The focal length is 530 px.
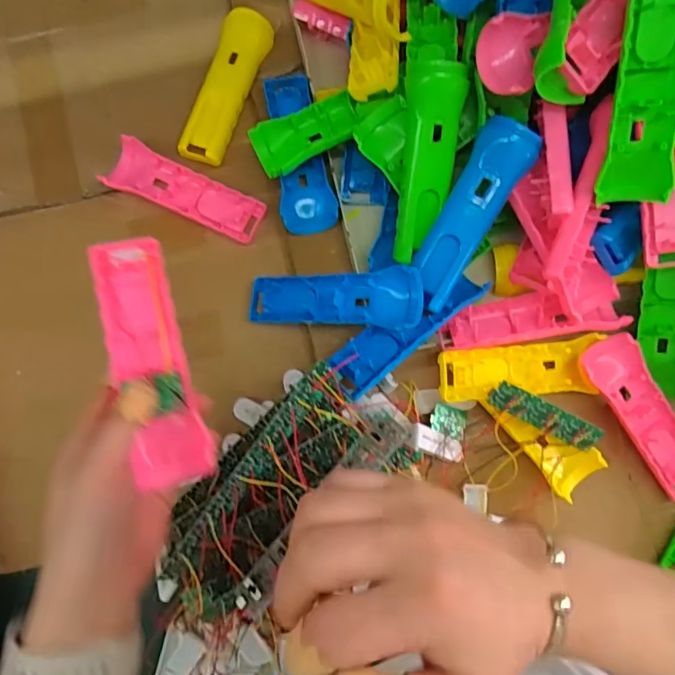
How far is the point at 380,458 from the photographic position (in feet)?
1.24

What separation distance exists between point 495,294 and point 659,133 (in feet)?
0.58

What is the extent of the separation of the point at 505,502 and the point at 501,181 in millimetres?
276

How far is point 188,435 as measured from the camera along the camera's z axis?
0.32 m

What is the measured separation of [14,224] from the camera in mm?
501

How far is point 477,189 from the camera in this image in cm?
41.5

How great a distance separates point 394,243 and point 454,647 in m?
0.33

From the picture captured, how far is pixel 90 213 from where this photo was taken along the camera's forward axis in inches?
20.10

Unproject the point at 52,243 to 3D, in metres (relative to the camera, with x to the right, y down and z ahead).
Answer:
(-0.270, -0.089, 0.504)

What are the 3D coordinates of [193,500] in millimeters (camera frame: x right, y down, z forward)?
(-112, 127, 416)

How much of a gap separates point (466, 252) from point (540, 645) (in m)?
0.29

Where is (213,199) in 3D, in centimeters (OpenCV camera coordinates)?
(-11.6, -13.0, 50.1)

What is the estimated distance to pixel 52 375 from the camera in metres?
0.52

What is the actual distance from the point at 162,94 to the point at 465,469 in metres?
0.48

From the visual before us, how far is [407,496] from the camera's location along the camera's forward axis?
0.23 metres

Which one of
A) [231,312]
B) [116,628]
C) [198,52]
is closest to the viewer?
[116,628]

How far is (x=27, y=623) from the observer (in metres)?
0.27

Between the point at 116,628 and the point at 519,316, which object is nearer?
the point at 116,628

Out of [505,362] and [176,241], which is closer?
[505,362]

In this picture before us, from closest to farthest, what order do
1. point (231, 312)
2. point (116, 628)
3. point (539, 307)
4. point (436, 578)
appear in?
1. point (436, 578)
2. point (116, 628)
3. point (539, 307)
4. point (231, 312)

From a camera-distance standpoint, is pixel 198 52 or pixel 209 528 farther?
pixel 198 52

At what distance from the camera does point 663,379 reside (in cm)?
46.6

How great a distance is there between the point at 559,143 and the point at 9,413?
0.53 m
